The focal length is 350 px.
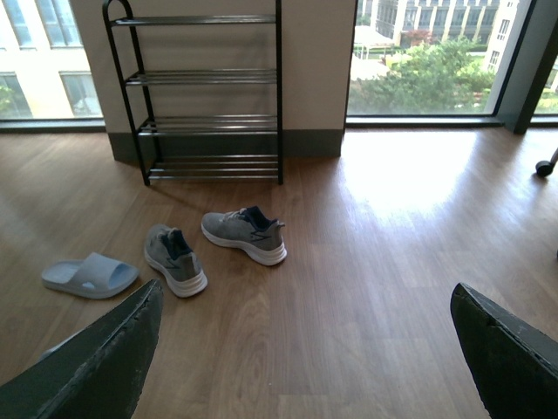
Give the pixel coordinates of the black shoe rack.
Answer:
(204, 92)

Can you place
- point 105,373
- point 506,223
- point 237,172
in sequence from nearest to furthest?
1. point 105,373
2. point 506,223
3. point 237,172

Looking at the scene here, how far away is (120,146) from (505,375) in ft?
4.915

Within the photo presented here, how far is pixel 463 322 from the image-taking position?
0.093m

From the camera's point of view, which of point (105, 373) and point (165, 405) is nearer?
point (105, 373)

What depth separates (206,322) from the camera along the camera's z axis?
28.50 inches

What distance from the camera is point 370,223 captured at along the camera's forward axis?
1.016 m

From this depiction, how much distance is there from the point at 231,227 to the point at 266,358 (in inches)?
13.36

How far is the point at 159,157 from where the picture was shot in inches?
54.39

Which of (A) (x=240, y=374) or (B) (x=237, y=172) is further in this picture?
(B) (x=237, y=172)

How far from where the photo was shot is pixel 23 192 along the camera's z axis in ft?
3.824

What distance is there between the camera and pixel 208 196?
3.785 feet

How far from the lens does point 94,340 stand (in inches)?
2.84

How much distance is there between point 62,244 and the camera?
3.036ft

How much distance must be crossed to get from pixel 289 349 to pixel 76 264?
569mm

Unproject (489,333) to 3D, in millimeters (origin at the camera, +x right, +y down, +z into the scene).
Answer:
(50, 29, 83)

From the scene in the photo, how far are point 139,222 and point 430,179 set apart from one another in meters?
0.999

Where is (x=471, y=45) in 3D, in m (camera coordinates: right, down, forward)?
(0.891, -0.778, 1.596)
